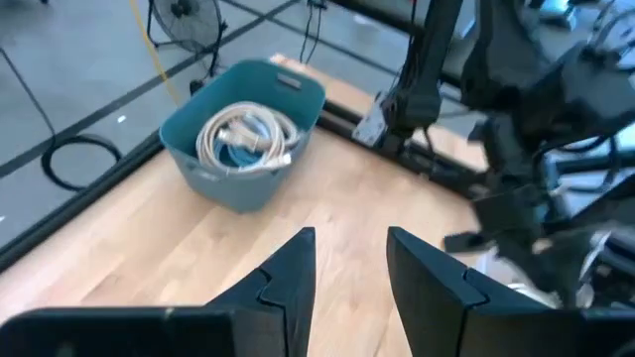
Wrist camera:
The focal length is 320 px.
Depth reading at the point at x=271, y=206 in centimeters? 56.0 cm
Depth reading at the point at x=523, y=214 in centimeters? 28.6 cm
Depth reading at the point at x=95, y=72 in centimeters? 201.0 cm
